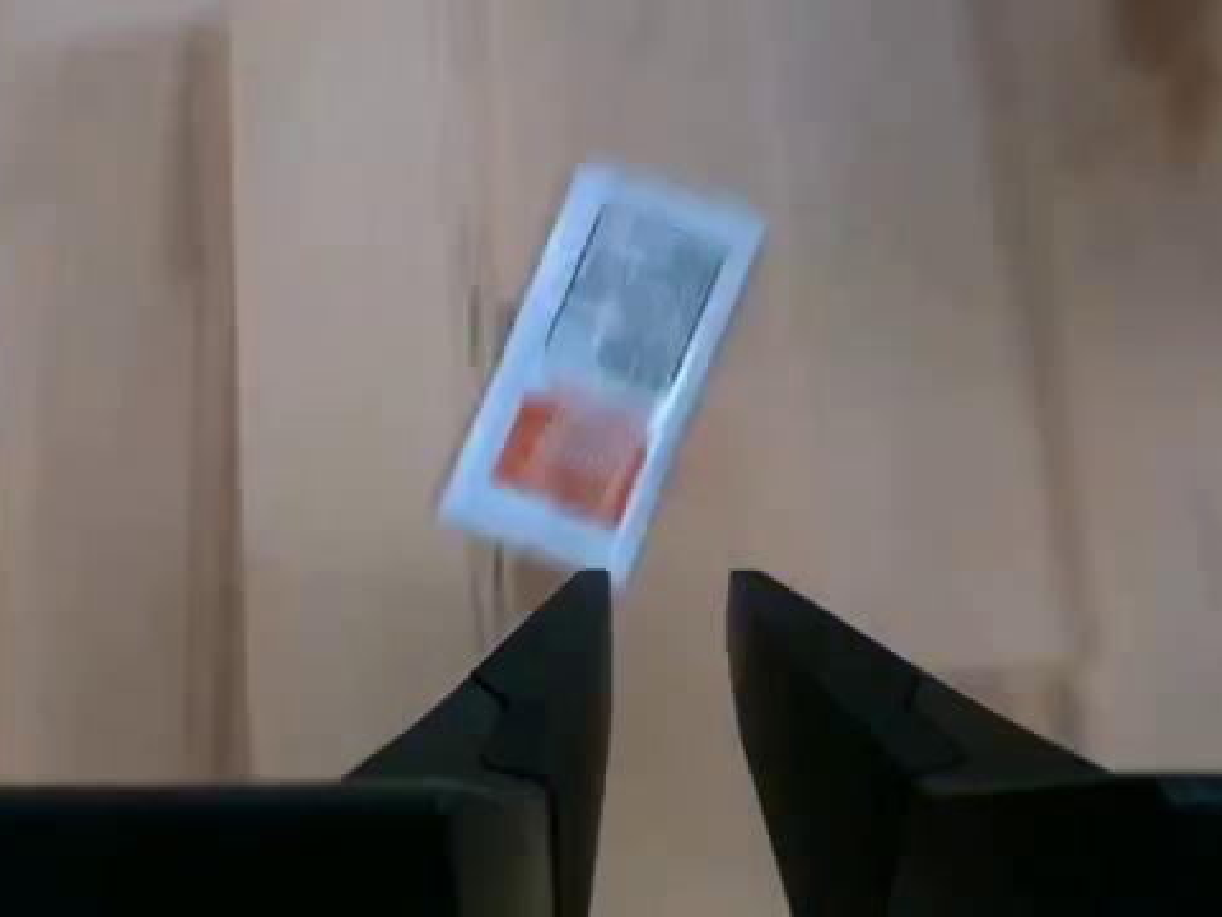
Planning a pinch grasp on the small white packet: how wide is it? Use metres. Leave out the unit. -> 0.033
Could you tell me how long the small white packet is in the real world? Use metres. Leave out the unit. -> 0.066
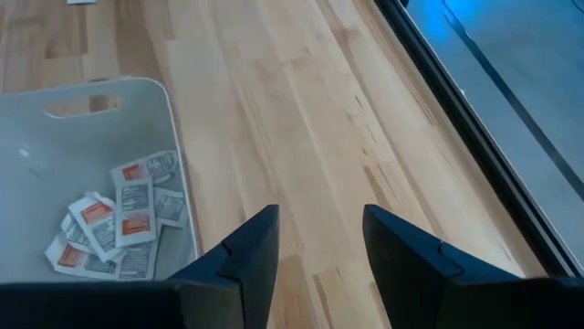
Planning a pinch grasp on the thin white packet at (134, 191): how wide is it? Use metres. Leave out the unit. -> 0.032
